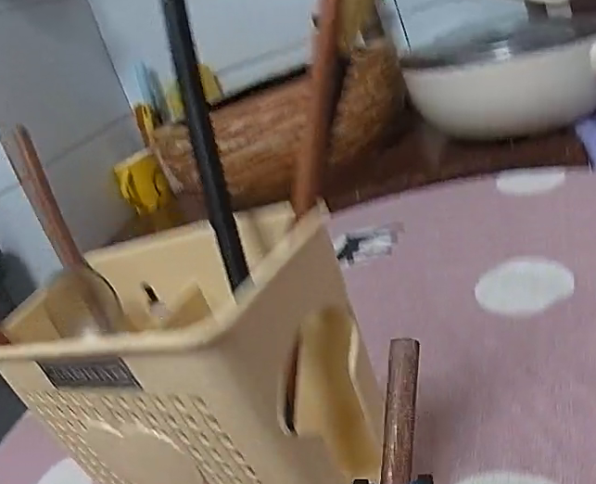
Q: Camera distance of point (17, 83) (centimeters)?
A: ~89.2cm.
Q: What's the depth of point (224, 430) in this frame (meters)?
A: ~0.150m.
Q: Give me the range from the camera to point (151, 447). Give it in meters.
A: ~0.176m.
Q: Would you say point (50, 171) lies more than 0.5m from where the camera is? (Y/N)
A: Y.
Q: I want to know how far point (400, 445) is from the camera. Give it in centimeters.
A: ~12.5cm.
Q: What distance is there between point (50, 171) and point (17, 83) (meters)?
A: ~0.174m.
